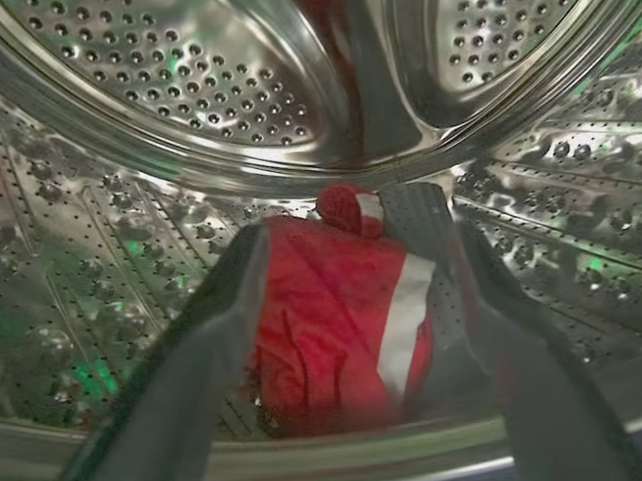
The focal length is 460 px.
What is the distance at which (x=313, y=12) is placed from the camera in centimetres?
34.0

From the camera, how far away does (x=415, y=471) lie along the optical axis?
0.561 ft

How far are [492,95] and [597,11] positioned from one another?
0.334 feet

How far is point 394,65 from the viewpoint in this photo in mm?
365

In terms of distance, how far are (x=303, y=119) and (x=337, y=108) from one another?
3.2 centimetres

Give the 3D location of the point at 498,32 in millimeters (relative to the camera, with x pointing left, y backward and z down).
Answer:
(-141, -346, -167)

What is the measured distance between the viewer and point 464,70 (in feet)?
1.210

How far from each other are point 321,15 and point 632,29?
231mm

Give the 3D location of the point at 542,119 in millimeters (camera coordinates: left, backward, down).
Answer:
(-182, -357, -99)

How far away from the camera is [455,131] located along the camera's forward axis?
1.318 ft

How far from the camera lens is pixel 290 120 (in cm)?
40.5

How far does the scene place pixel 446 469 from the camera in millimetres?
169

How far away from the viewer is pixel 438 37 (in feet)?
1.153

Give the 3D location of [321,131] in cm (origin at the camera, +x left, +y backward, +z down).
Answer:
(0.0, -41.3, -9.8)

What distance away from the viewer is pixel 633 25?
11.93 inches
